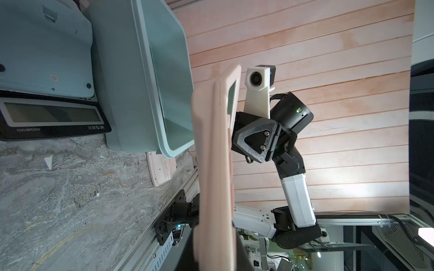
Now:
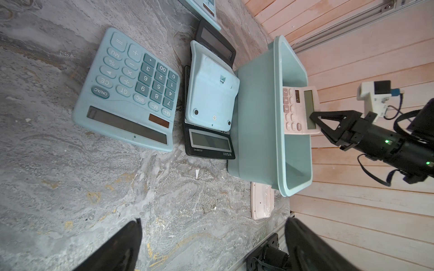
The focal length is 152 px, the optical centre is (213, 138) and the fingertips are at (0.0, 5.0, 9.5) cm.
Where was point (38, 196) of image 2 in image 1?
out of view
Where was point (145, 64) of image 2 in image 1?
out of view
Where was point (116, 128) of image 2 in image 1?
out of view
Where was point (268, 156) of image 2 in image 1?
[147, 121]
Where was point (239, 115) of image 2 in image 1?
[104, 75]
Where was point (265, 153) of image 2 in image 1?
[142, 117]
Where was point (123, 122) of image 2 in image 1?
out of view
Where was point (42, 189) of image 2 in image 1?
out of view
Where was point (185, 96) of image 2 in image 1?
out of view
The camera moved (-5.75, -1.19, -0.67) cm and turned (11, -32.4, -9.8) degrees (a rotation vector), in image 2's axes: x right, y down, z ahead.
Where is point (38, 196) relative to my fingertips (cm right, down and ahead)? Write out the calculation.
Same point in image 1: out of view, so can't triangulate
Estimated depth: about 15.6 cm
Right of the camera: about -18.0 cm
Down from the camera: about 5.6 cm
Offset = (right, down, depth) - fingertips = (-18.0, 5.6, 15.6) - (0.0, 5.0, 9.5) = (-18.0, 0.6, 6.1) cm
If I closed now, would that point be between the fingertips? no
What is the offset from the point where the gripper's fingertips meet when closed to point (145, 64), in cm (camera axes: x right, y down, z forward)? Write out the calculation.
Same point in image 1: out of view, so can't triangulate
Estimated depth: about 22.3 cm
Right of the camera: about -10.0 cm
Down from the camera: about -10.2 cm
Offset = (right, down, depth) - fingertips = (-10.0, -10.2, 22.3) - (0.0, 5.0, 9.5) = (-10.0, -15.2, 12.8) cm
If I closed now, would that point be between the fingertips? no
